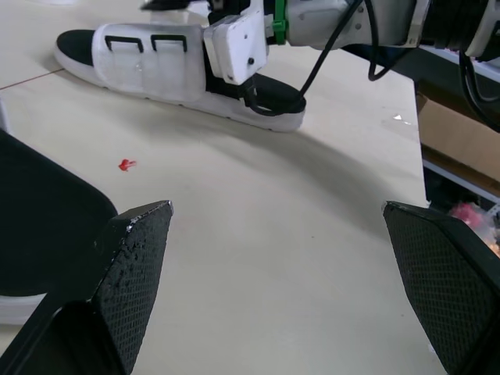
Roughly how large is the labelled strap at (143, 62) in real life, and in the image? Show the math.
Real size ≈ 9.8 cm
Endpoints: (94, 62), (203, 62)
Size in the image = 203 - 94 = 109 px
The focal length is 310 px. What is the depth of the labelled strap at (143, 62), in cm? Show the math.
Distance from the camera = focal length · real size / size in the image = 310 · 9.8 / 109 = 27.9 cm
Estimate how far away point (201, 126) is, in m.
0.304
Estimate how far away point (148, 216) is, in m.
0.080
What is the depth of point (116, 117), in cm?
27.3
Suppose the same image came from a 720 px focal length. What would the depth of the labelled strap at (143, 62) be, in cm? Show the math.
Distance from the camera = focal length · real size / size in the image = 720 · 9.8 / 109 = 64.7 cm
